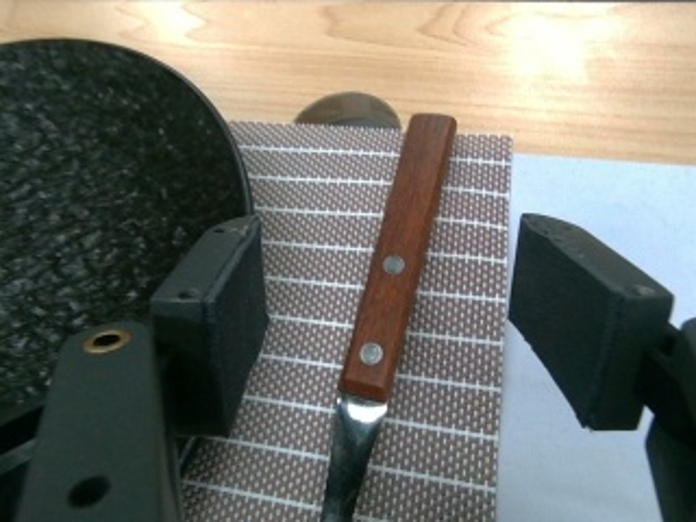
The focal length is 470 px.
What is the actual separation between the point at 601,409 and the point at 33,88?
21.5 cm

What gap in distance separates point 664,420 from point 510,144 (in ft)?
0.367

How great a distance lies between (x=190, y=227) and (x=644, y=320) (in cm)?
12.3

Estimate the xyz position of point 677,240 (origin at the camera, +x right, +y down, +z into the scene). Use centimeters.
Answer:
(9.8, -0.6, 13.8)

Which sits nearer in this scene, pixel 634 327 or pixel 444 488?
pixel 634 327

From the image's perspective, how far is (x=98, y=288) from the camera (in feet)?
0.496

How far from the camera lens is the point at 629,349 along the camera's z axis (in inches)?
2.96

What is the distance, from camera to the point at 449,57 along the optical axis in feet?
0.692

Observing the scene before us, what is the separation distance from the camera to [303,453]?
0.433 feet

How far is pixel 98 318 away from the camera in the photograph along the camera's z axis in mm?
146

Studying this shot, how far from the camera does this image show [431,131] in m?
0.157

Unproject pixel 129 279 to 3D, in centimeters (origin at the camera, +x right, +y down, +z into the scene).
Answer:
(-6.8, 0.6, 14.9)

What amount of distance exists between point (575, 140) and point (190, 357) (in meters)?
0.168

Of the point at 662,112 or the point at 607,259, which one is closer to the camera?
the point at 607,259

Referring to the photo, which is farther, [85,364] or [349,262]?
[349,262]

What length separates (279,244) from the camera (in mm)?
160

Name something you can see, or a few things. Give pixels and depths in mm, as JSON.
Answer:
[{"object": "mat", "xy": [440, 327], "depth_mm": 139}, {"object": "plate", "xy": [38, 205], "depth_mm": 170}]

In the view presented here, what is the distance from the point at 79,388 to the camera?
63 millimetres
